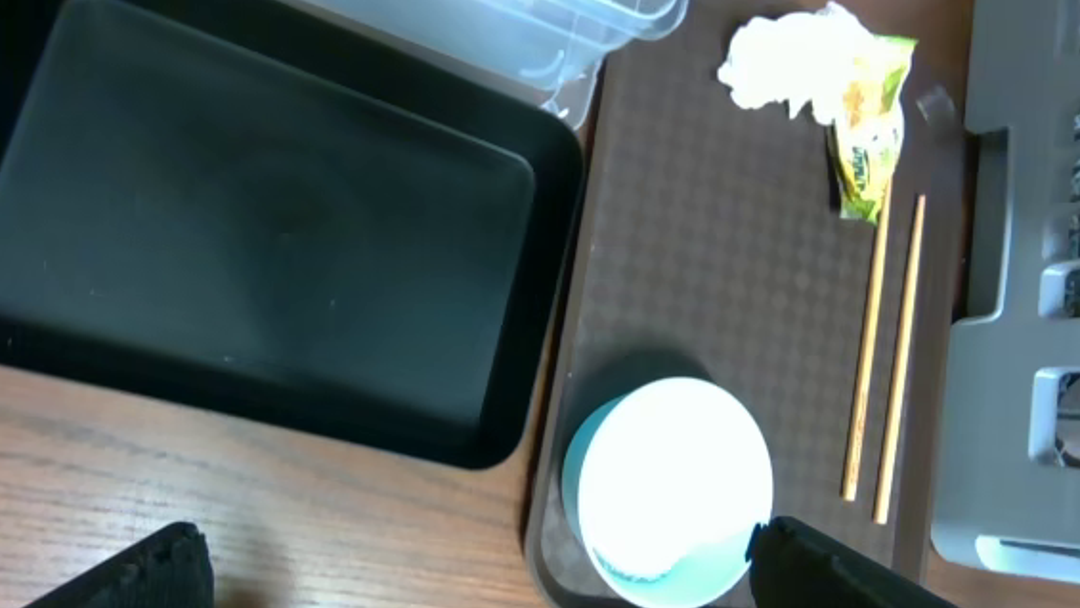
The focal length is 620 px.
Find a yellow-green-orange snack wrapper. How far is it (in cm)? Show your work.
Position in the image: (868, 125)
Edges: (846, 218), (892, 36)
Apparent size = sqrt((892 - 846)^2 + (218 - 36)^2) = 188 px
Actual size ≈ 12.1 cm
Distance = focal length * actual size / apparent size = 620 * 12.1 / 188 = 39.9 cm
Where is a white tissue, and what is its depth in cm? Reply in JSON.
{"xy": [792, 52], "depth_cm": 39.0}
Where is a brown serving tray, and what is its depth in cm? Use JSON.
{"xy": [725, 264], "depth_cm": 39.7}
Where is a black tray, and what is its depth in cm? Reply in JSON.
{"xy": [232, 218], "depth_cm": 30.4}
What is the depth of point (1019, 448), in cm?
40.2
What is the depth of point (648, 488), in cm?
35.2
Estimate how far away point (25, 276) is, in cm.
27.5
